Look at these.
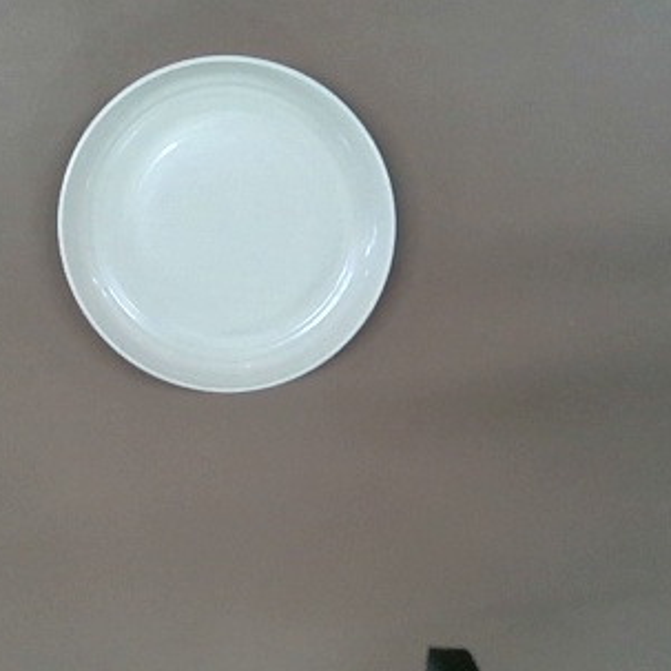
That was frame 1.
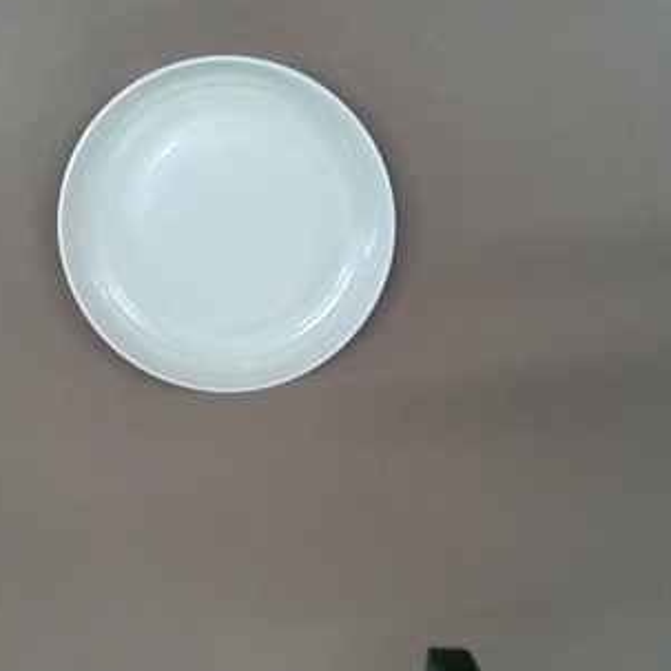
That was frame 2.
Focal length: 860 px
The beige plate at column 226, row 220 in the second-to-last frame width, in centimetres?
approx. 20.1 centimeters

